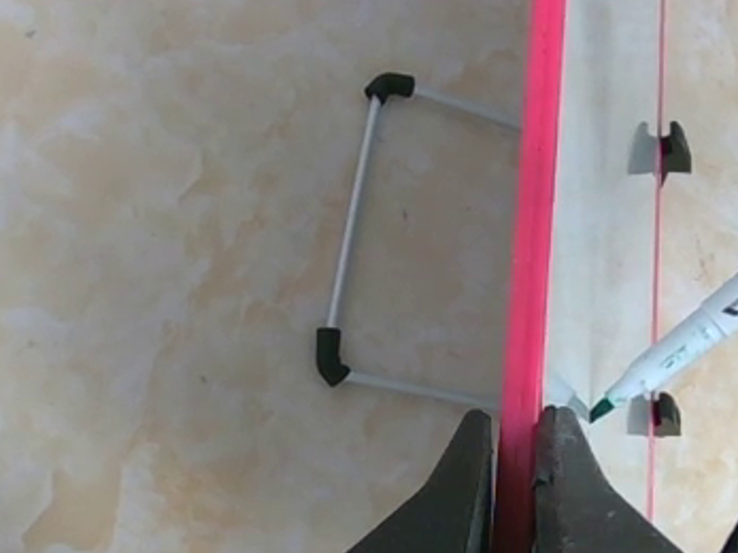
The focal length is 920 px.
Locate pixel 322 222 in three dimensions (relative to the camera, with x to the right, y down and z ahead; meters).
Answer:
(-0.020, -0.024, 0.431)

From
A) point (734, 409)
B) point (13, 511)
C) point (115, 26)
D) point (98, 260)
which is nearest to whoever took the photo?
point (13, 511)

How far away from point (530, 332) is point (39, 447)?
0.28 m

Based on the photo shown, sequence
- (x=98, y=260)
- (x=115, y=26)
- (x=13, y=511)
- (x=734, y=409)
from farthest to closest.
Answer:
(x=734, y=409) → (x=115, y=26) → (x=98, y=260) → (x=13, y=511)

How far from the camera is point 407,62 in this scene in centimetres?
46.9

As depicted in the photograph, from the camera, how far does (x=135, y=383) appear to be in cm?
38.8

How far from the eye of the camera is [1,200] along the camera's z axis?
1.296 ft

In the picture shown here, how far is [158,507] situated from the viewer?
0.38 metres

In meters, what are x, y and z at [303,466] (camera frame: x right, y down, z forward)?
(-0.026, 0.081, 0.396)

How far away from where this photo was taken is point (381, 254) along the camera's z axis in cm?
43.5

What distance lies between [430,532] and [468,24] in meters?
0.43

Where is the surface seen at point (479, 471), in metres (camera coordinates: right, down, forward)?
(0.014, 0.024, 0.114)

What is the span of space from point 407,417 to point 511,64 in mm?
199

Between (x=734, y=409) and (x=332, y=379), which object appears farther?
(x=734, y=409)

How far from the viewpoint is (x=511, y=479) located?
0.11 metres

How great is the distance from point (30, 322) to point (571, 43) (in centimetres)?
28.2

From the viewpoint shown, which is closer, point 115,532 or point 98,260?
point 115,532

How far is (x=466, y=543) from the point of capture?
91mm

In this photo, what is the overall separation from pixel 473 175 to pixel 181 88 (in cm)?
14.1

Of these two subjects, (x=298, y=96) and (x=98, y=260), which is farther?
(x=298, y=96)

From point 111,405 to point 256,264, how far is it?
0.08 m

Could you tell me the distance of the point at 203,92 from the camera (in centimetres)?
43.3

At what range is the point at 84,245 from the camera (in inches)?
15.69
